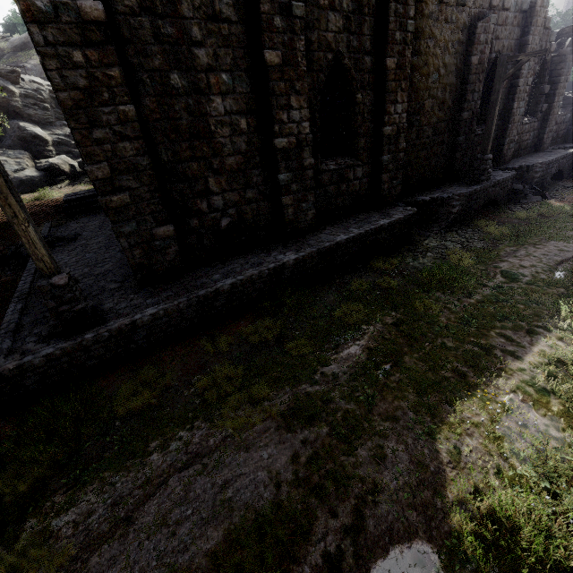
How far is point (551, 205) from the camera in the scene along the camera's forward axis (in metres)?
12.3

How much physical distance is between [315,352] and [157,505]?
11.5 feet

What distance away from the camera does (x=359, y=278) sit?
29.0 feet

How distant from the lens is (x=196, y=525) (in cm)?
348

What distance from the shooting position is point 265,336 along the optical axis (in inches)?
260

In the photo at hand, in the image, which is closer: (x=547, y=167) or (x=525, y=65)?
(x=525, y=65)

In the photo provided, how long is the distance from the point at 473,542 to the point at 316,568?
166 cm

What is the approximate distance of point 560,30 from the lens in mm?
16734

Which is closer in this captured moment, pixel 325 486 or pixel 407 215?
pixel 325 486

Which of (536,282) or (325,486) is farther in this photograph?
(536,282)

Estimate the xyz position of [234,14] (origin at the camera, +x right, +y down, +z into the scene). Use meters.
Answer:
(-1.26, -6.52, 6.88)

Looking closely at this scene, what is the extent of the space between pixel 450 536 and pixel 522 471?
138 centimetres

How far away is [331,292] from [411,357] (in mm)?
3121

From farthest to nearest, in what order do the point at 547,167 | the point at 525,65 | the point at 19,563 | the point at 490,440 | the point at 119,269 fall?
the point at 547,167 > the point at 525,65 > the point at 119,269 > the point at 490,440 > the point at 19,563

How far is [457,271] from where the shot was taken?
8.24 m

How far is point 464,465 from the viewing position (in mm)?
3809

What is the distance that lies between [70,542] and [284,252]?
287 inches

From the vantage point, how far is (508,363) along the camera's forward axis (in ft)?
17.2

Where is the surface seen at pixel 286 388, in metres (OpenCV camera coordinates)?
(-0.01, 1.84, 5.20)

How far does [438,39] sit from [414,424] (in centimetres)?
1365

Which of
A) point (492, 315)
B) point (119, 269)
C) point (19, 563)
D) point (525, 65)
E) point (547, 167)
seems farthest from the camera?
point (547, 167)

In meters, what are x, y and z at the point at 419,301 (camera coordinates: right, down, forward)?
(3.42, 0.38, 7.37)

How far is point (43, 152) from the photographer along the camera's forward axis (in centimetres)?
2723
